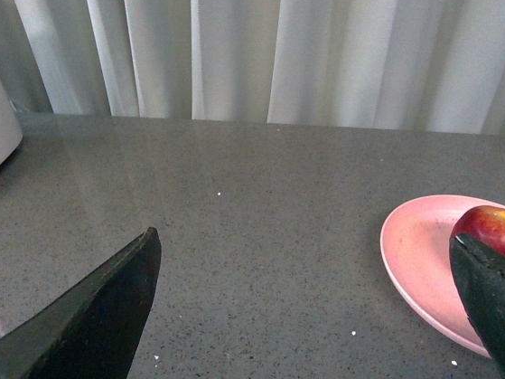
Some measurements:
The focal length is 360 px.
From the end effector fingertips to the apple it is 0.34 metres.
